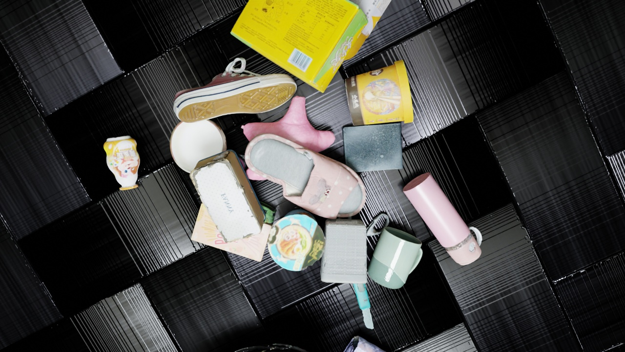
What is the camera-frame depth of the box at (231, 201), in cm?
86.5
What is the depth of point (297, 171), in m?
0.836
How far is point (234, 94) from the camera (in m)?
0.823
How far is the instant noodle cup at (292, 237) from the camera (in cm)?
90.1
